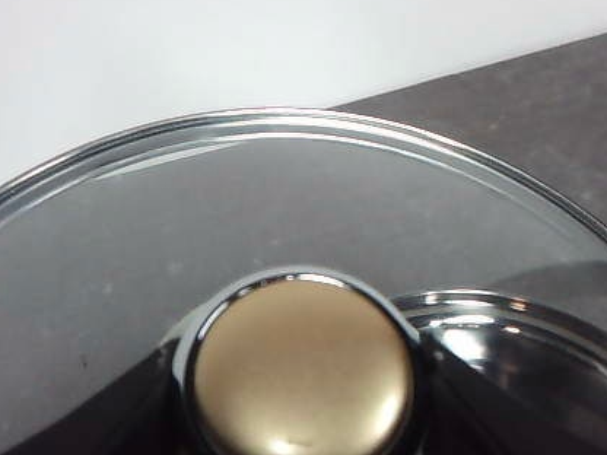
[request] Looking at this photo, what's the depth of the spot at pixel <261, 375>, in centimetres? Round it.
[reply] 10 cm.
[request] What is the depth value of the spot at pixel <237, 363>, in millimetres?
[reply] 105 mm.
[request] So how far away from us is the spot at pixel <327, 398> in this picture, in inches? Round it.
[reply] 4 in.
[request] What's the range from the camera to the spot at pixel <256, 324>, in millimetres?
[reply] 110 mm.
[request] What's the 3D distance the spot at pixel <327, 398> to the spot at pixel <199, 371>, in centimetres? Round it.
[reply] 2 cm.
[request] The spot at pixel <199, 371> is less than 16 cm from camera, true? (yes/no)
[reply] Yes.
